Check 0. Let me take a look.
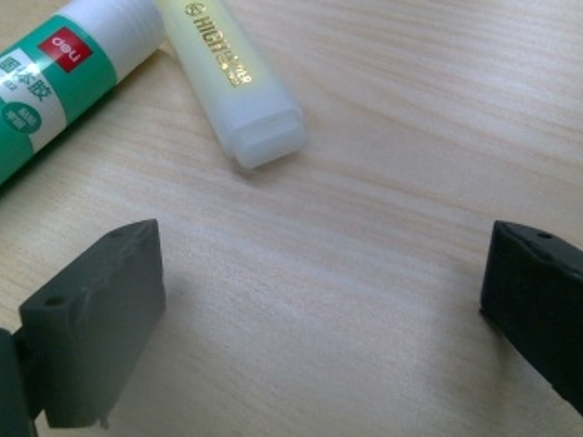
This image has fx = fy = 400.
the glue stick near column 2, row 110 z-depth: 10 cm
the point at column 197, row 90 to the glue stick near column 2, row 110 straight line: 5 cm
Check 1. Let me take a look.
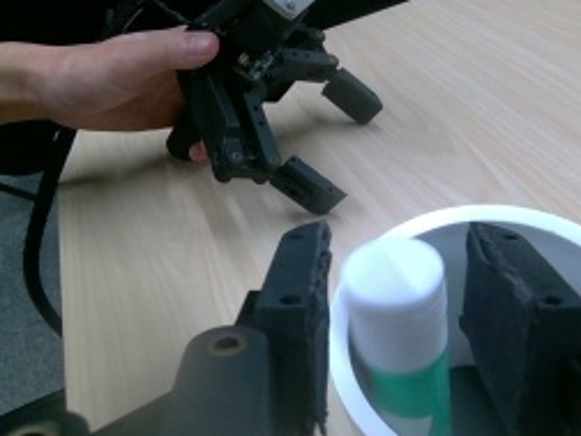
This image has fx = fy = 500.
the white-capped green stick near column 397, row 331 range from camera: 9 cm
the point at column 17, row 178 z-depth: 169 cm
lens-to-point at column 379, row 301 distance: 9 cm
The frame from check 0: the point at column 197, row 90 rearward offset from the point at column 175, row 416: 4 cm
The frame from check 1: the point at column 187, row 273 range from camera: 30 cm
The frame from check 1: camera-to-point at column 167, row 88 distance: 35 cm
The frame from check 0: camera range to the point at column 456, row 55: 15 cm
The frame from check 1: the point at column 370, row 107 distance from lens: 35 cm
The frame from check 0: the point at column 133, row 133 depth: 13 cm
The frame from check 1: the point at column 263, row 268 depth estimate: 29 cm
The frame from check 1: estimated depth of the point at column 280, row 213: 32 cm
